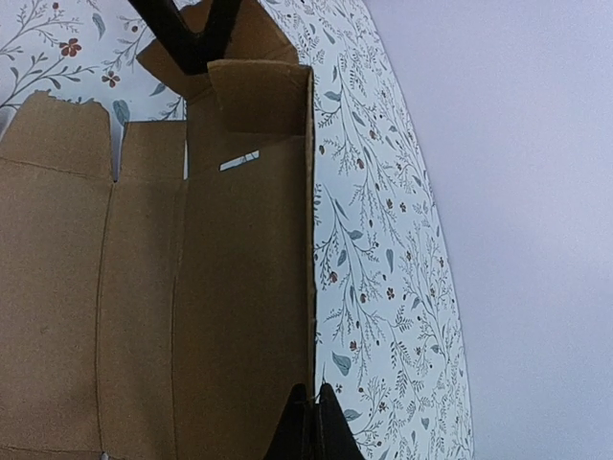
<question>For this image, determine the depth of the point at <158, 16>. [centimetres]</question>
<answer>8.8</answer>
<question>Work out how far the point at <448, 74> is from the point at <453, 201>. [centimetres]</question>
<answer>24.5</answer>
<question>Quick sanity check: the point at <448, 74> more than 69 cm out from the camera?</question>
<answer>no</answer>
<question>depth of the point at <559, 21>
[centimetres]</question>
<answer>37.1</answer>
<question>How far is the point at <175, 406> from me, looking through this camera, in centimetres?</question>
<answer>17.3</answer>
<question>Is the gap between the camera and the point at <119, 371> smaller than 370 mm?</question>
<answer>yes</answer>
